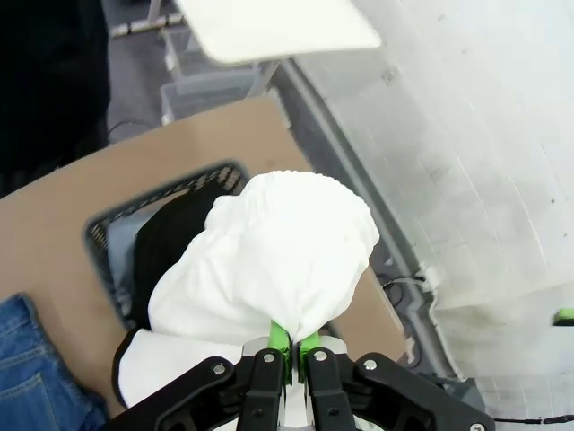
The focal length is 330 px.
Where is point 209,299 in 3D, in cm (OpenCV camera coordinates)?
(-3.6, 3.9, 14.6)

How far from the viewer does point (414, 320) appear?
1716 millimetres

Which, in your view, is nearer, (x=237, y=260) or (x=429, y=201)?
(x=237, y=260)

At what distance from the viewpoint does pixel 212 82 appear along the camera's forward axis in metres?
1.487

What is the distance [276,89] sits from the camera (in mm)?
1816

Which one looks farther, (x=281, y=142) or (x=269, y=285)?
(x=281, y=142)

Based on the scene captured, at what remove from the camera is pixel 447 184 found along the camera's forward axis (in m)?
1.432

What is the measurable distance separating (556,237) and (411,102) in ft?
3.039

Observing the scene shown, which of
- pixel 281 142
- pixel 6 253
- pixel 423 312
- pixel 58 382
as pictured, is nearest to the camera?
pixel 58 382

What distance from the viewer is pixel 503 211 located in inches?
48.47

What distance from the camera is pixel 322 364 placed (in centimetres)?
9.8

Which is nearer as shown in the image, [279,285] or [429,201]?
[279,285]

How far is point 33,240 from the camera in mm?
382

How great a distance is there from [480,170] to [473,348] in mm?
1040

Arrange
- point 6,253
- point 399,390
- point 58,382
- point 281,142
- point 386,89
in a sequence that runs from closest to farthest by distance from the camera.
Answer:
point 399,390, point 58,382, point 6,253, point 281,142, point 386,89

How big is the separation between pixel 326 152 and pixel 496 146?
0.943 m

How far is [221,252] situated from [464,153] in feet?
4.784

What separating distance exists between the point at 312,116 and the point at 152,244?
1.681 meters

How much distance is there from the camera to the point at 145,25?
5.080 ft

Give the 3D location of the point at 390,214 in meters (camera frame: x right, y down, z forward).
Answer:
(0.596, -0.014, 1.789)

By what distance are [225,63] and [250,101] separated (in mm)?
118

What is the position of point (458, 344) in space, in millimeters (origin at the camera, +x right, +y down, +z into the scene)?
(1024, 757, 1633)

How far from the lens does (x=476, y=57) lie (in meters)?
1.067
